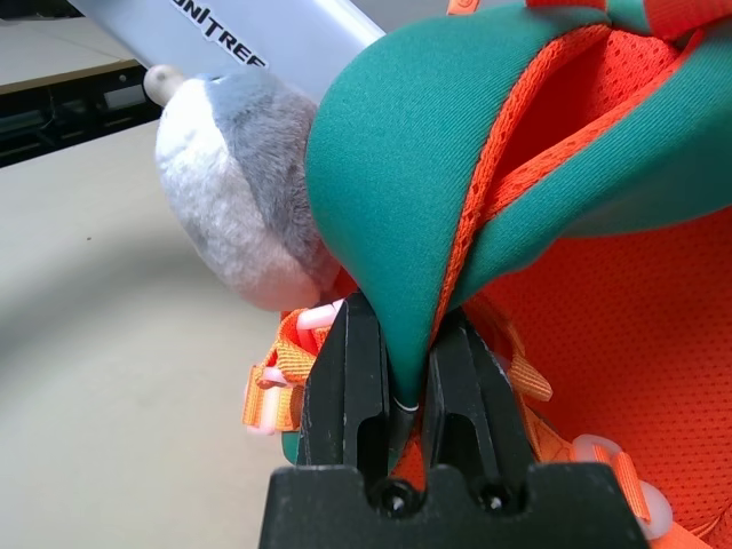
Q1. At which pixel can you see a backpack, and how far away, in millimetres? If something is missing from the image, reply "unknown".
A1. (435, 172), 77 mm

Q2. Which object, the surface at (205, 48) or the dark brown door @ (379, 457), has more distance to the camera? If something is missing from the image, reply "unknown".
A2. unknown

